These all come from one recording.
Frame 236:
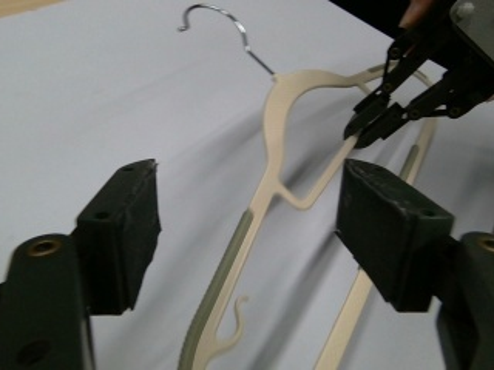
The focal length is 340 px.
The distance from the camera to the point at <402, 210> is eight centimetres.
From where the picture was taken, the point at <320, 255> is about twenty-six centimetres away.
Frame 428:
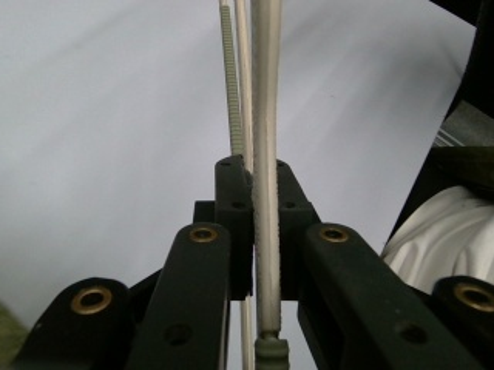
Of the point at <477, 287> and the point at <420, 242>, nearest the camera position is the point at <477, 287>.
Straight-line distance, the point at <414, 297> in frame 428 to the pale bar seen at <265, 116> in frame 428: four centimetres.
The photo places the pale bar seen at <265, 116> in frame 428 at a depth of seven centimetres.
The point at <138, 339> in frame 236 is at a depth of nineteen centimetres.
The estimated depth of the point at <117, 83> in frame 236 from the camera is thirty-one centimetres.
